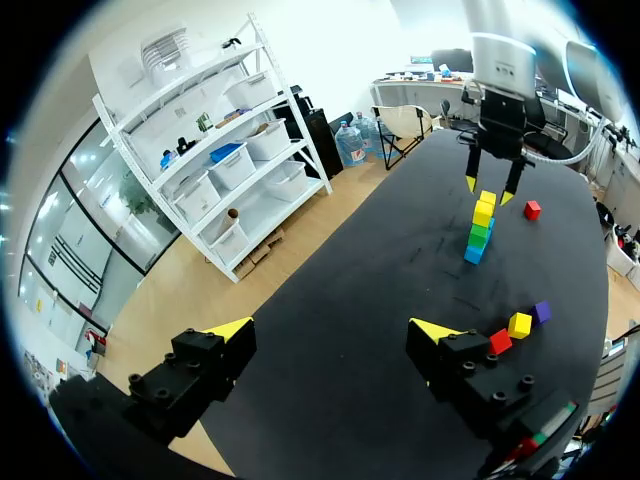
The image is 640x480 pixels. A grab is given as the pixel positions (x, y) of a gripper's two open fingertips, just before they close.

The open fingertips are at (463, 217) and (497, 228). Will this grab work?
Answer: Yes

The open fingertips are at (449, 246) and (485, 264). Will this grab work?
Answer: No

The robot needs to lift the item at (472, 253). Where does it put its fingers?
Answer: [[467, 216], [494, 225]]

